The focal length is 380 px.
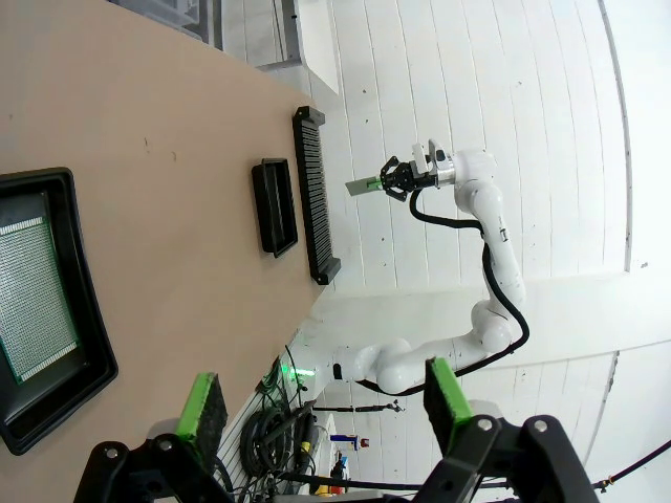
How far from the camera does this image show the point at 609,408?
2.011 metres

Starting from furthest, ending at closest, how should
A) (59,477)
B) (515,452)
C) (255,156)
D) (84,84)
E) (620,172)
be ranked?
1. (620,172)
2. (255,156)
3. (84,84)
4. (59,477)
5. (515,452)

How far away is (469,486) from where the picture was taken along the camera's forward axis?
7.0 cm

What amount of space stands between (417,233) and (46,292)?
197.9 centimetres

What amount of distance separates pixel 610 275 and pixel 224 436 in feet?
7.223

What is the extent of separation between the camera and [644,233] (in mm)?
1734

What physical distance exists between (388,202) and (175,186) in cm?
172.5

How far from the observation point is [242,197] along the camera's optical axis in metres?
0.644

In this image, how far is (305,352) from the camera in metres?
1.187

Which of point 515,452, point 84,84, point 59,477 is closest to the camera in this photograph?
point 515,452

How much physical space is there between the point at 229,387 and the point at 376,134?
174.0 centimetres

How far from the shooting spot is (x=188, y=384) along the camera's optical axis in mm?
445

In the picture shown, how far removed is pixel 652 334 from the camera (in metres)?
1.832

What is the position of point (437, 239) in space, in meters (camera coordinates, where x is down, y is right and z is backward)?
(-0.093, 0.586, -2.075)

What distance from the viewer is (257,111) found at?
71.9 centimetres

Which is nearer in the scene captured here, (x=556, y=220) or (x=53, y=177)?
(x=53, y=177)

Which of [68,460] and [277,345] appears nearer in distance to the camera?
[68,460]

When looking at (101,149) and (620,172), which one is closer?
(101,149)

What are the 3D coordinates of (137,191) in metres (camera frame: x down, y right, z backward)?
(-0.072, -0.217, -0.380)

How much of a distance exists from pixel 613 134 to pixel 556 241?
0.736 metres

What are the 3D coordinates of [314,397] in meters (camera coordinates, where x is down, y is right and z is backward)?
(0.470, -0.064, -1.203)

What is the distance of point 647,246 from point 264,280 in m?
2.287

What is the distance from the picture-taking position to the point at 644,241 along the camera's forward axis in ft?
5.719
